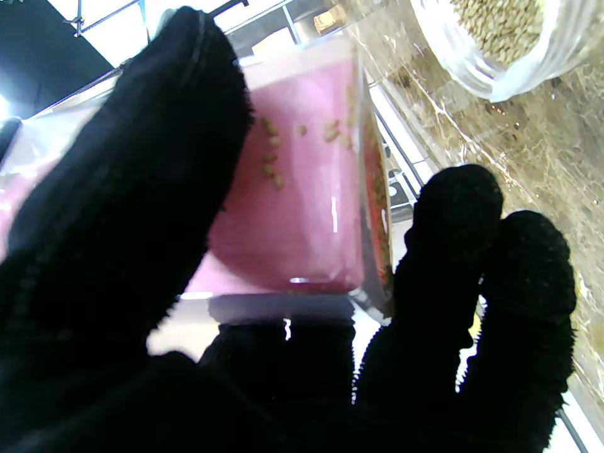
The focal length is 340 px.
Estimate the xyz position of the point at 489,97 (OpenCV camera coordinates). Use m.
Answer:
(0.061, -0.042, 0.115)

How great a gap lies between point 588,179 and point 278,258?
241 millimetres

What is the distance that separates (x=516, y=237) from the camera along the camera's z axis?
0.091 meters

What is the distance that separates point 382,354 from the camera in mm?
107

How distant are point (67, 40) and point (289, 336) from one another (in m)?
2.681

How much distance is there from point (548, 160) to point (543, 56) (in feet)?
0.672

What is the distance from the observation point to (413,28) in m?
0.373

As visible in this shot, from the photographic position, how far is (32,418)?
44mm

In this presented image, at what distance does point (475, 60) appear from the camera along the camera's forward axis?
12.8cm

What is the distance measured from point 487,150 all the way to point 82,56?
2.603 metres

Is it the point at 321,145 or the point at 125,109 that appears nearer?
the point at 125,109

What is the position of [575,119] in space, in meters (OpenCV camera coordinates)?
(0.166, -0.065, 0.213)

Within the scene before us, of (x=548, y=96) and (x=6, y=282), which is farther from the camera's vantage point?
(x=548, y=96)

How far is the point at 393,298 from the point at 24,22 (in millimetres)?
2711

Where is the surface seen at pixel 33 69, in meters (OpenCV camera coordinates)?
(-1.621, -0.945, 2.014)

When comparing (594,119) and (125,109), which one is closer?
(125,109)

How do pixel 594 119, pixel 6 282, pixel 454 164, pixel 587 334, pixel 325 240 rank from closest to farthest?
pixel 6 282, pixel 325 240, pixel 594 119, pixel 587 334, pixel 454 164

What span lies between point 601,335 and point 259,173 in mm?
359

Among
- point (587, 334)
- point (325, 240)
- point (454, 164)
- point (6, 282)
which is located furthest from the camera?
point (454, 164)

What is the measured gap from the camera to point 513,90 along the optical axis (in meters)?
0.104

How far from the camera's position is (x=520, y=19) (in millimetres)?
106

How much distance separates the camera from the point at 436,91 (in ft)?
1.269

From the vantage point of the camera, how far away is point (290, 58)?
0.086m
